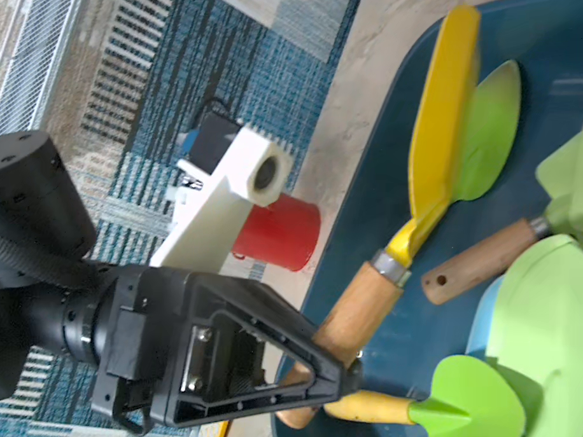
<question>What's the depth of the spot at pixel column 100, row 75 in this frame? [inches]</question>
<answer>25.0 in.</answer>
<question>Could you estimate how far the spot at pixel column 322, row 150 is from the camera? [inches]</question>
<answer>24.5 in.</answer>
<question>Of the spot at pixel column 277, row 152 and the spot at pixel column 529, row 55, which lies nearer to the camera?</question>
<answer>The spot at pixel column 277, row 152.</answer>
